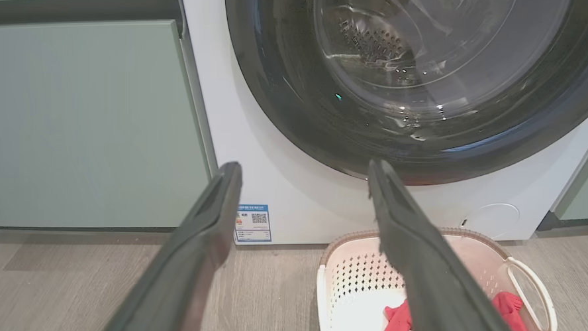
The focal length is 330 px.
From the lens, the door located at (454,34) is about 39 cm away.
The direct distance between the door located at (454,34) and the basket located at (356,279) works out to 43 cm.
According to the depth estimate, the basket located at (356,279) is 59 cm from the camera.
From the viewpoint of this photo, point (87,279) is 70 cm away.
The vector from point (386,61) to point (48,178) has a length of 58 cm.
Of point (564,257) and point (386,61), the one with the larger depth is point (564,257).
